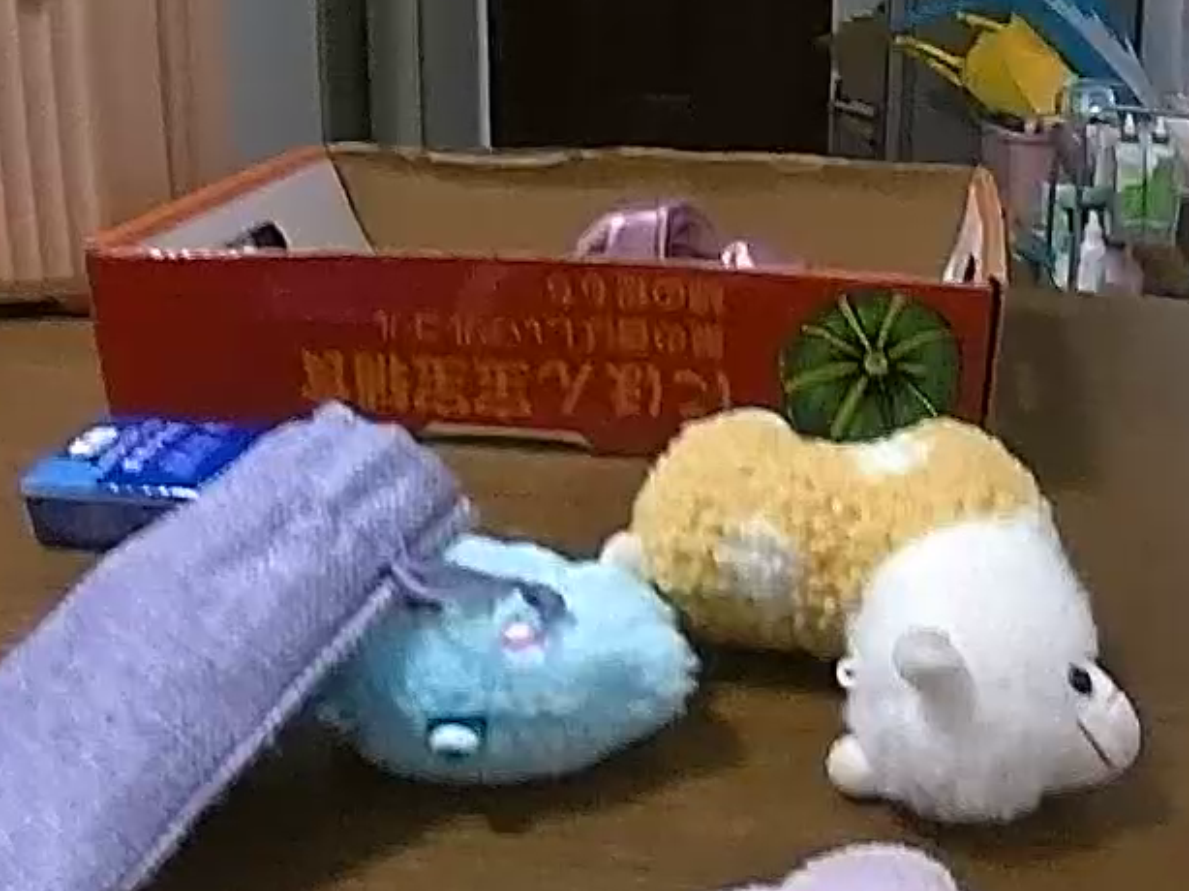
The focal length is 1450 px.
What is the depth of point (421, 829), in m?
0.307
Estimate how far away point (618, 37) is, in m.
4.710
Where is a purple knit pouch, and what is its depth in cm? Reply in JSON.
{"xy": [182, 676], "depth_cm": 27.9}
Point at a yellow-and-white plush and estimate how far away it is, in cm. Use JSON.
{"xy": [901, 603], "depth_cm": 30.9}
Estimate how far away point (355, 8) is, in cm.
384.0
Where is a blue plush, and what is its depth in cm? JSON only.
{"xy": [523, 671], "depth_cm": 30.5}
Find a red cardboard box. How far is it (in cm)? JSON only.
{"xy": [550, 351], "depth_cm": 47.9}
